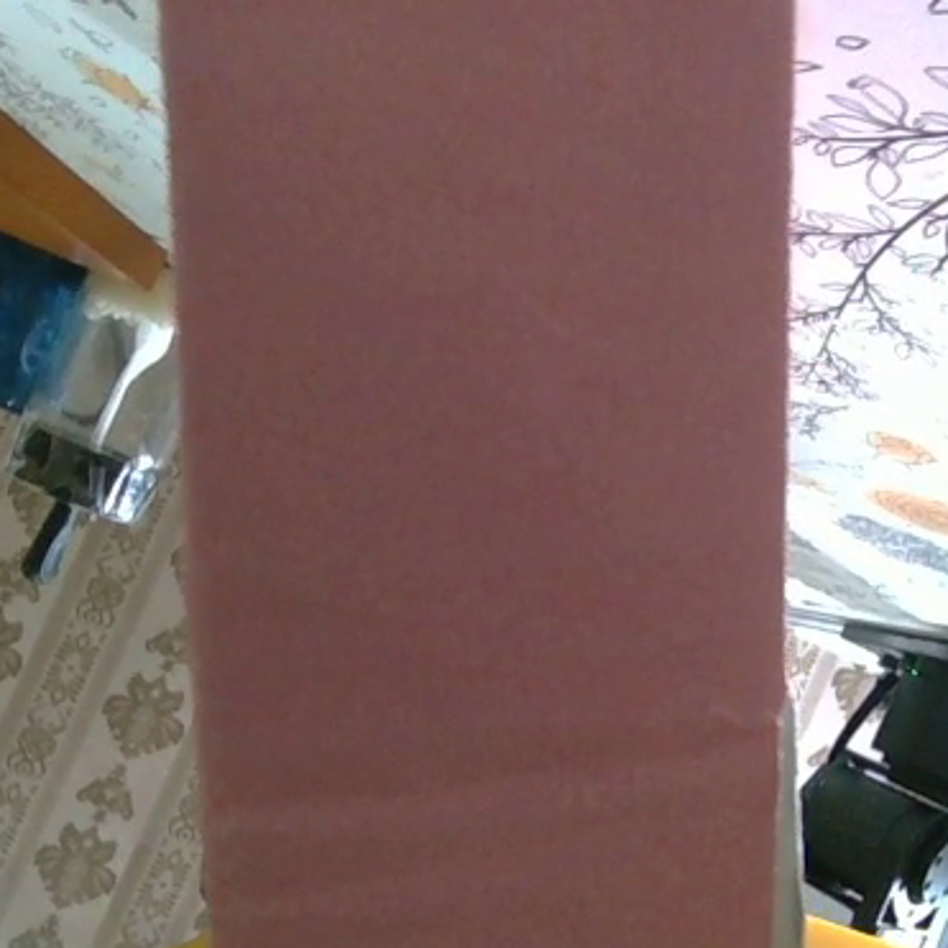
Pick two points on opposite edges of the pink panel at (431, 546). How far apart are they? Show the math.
Physical size: about 2.9 cm
Endpoints: (187, 546), (783, 546)
Size in the image = 783 - 187 = 596 px
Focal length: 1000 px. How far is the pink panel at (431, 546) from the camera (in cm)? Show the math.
Distance from the camera = focal length * physical size / size in the image = 1000 * 2.9 / 596 = 4.9 cm
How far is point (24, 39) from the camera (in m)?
0.220
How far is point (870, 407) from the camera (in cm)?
21.7
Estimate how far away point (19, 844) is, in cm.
81.5
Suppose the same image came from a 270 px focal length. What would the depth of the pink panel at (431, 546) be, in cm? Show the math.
Distance from the camera = focal length * physical size / size in the image = 270 * 2.9 / 596 = 1.3 cm
